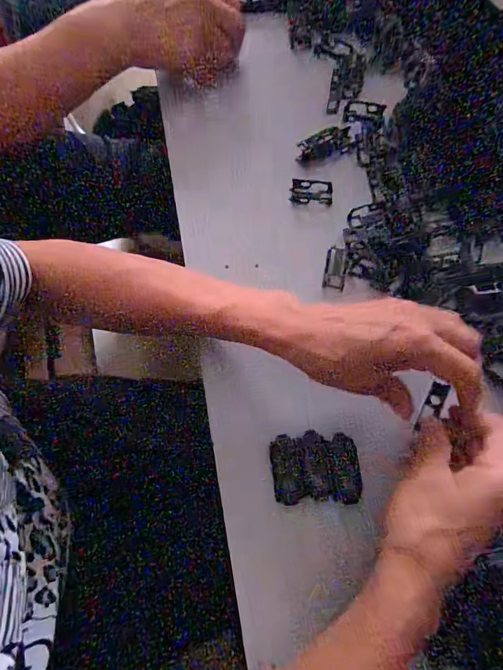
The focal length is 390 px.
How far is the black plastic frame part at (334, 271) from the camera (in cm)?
35.1
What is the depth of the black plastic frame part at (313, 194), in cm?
37.5
